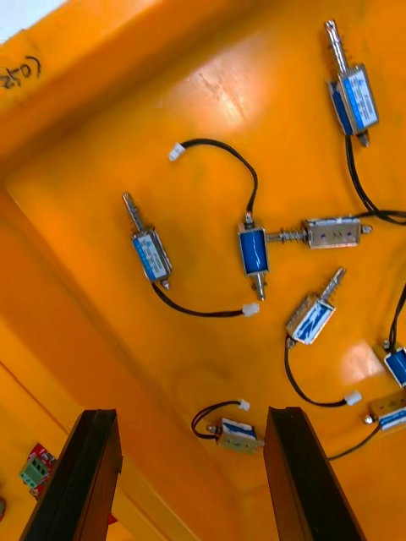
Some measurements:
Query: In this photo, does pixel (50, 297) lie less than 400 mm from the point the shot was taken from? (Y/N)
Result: Y
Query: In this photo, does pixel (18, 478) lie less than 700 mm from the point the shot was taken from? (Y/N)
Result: Y
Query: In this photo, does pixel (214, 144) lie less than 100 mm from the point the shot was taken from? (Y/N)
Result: N
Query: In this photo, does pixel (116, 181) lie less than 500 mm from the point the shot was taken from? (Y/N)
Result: Y
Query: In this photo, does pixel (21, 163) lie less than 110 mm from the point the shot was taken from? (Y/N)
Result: N
